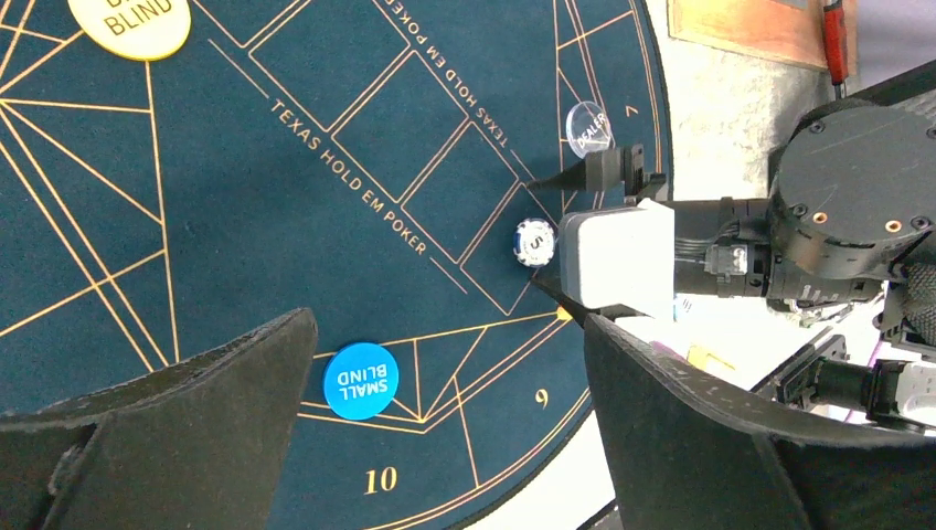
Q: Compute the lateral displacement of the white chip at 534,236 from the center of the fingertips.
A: right by 5.9 cm
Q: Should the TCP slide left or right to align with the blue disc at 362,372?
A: left
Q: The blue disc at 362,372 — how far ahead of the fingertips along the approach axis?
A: 6.1 cm
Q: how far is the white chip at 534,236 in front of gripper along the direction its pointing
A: 18.0 cm
